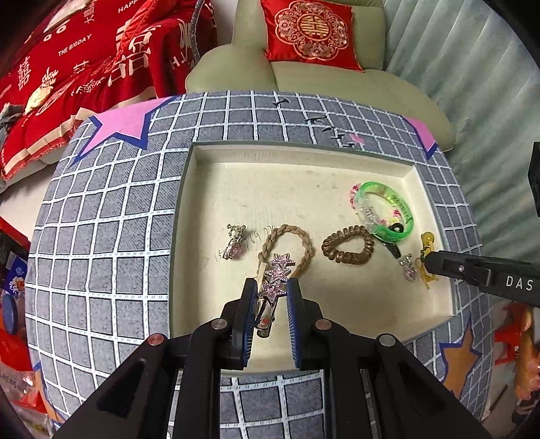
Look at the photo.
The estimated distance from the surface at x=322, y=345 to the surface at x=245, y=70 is 614 mm.
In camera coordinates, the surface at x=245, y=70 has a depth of 441 mm.
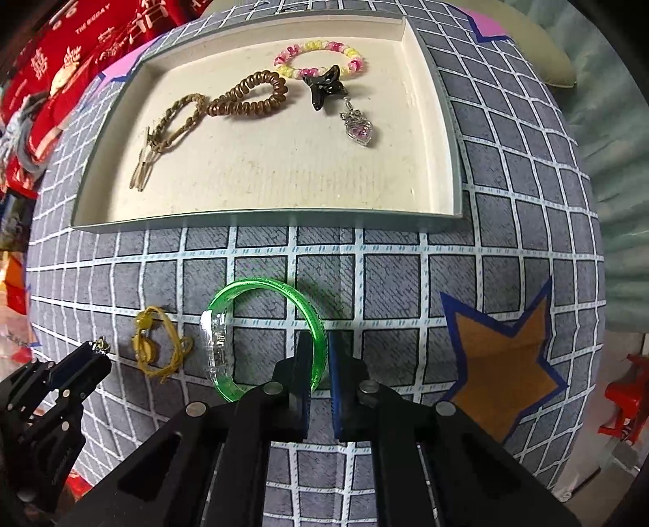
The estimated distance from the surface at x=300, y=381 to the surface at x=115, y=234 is 191 mm.
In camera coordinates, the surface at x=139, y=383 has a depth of 144 mm.
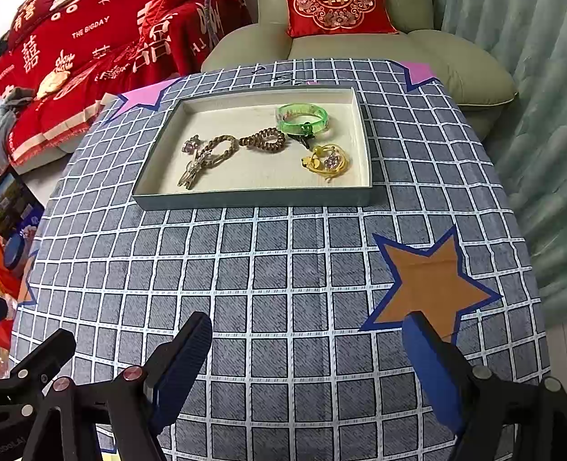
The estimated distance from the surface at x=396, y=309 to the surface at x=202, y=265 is 205 mm.
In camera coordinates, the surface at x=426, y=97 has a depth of 411 mm.
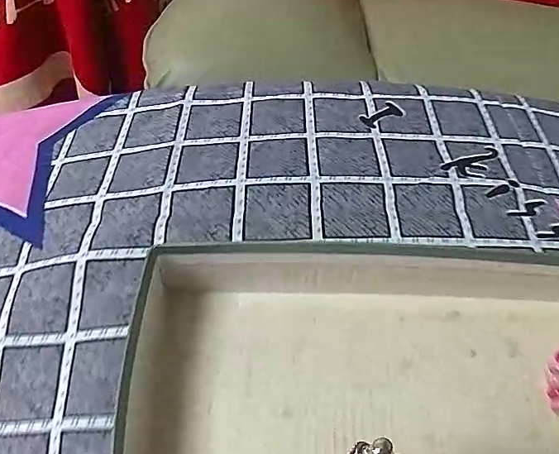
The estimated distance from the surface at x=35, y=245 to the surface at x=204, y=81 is 265 mm.
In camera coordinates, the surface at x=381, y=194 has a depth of 269 mm.
